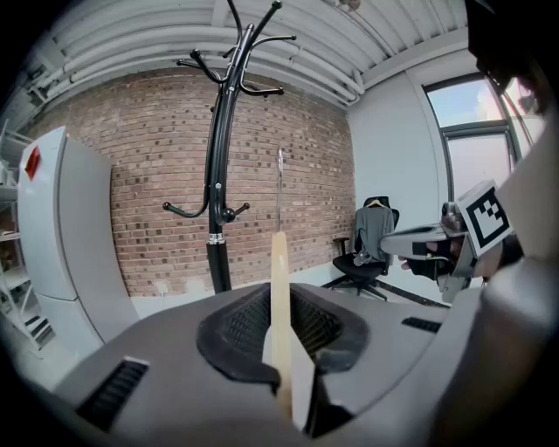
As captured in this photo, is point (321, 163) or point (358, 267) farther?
point (321, 163)

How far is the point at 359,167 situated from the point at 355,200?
0.498m

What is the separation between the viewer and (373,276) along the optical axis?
108.9cm

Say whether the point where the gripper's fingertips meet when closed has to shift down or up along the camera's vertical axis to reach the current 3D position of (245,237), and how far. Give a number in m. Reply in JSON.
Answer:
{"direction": "down", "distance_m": 0.088}

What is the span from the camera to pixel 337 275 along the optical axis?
1710 millimetres

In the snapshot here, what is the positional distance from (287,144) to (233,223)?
0.944m

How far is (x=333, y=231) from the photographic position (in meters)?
1.598

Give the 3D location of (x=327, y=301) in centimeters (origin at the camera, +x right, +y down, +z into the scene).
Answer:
(3.2, 5.2, 7.4)

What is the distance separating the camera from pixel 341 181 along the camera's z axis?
5.310ft

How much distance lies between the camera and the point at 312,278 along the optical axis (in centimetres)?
149.0

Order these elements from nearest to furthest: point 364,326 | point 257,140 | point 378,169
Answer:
point 364,326
point 257,140
point 378,169

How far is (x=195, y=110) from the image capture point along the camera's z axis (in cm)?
80.9

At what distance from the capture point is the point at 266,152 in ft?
3.747

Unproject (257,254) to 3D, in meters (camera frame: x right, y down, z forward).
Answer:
(-0.198, 0.302, 1.184)

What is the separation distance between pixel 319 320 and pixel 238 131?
132.8 cm

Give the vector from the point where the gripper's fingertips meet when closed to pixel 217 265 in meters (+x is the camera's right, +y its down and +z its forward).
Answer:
(-0.160, 0.057, 0.194)

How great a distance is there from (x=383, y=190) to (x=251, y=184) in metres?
1.634

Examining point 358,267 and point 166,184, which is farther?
point 358,267

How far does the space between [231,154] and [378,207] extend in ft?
5.466

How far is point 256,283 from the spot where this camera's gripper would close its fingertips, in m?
1.242

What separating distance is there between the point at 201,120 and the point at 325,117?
4.931 ft

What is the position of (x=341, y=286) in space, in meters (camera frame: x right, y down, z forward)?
(0.841, 0.866, 1.547)

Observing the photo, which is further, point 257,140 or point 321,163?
point 321,163

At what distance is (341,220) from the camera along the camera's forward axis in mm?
1662

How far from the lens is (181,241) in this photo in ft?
2.948

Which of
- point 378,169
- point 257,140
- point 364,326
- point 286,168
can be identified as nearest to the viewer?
point 364,326

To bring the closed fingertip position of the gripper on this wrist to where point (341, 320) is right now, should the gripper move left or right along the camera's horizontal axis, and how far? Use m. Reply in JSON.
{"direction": "right", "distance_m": 0.024}
